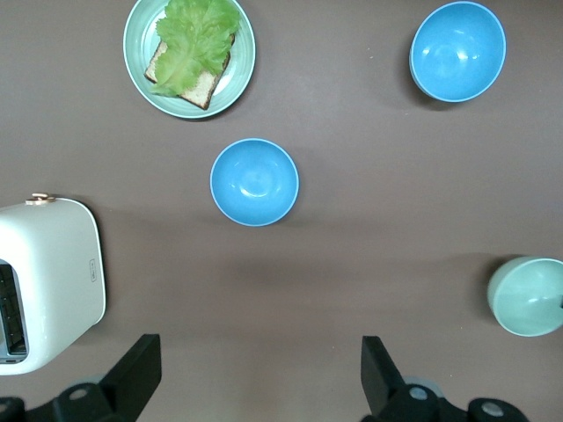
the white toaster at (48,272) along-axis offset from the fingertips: 29 cm.
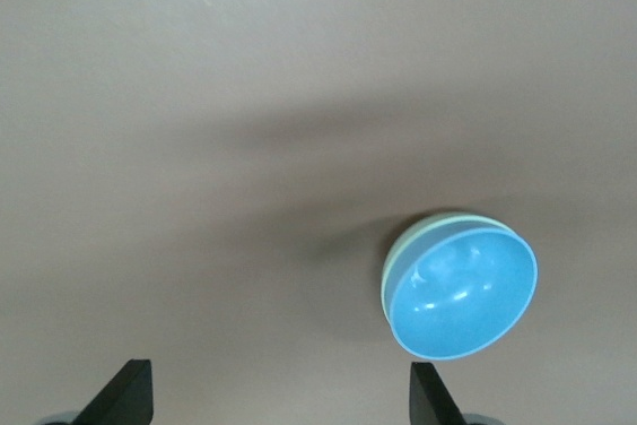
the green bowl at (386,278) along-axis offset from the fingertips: 22 cm.
